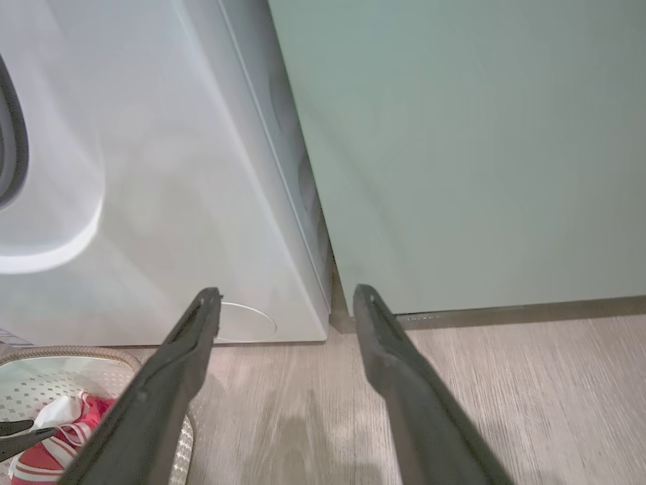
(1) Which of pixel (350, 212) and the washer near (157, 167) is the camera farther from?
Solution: Pixel (350, 212)
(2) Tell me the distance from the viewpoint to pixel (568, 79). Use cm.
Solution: 18.1 centimetres
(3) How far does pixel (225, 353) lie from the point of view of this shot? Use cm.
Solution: 47.1 centimetres
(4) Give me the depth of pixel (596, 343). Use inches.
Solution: 16.0 inches
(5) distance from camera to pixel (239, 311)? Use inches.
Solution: 14.7 inches
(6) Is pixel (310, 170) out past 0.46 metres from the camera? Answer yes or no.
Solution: No
